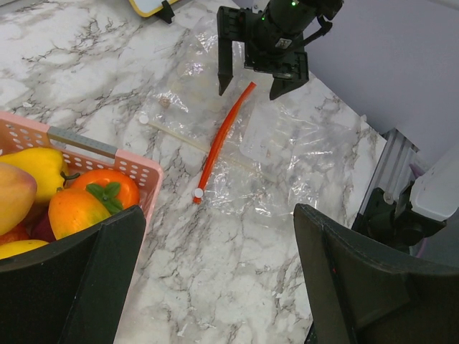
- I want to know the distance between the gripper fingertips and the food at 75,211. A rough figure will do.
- around 8 inches
